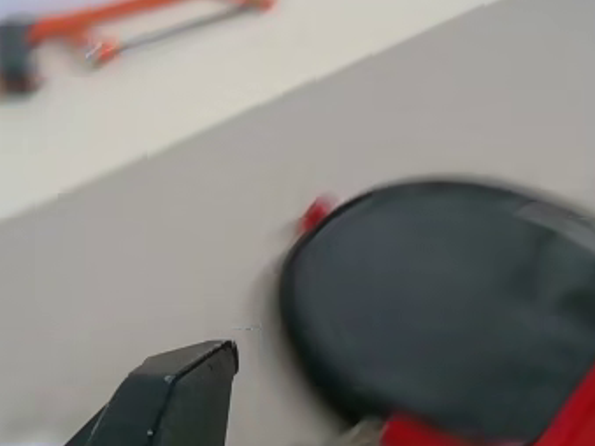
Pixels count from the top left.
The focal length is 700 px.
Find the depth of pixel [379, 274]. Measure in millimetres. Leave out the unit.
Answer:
306
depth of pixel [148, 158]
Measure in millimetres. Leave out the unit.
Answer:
416
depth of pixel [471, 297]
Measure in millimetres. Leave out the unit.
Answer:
294
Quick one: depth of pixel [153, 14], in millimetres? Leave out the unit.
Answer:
577
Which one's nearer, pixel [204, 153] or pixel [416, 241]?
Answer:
pixel [416, 241]
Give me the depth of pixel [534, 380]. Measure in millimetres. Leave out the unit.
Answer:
253
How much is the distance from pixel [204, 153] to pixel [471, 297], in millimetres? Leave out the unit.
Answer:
193
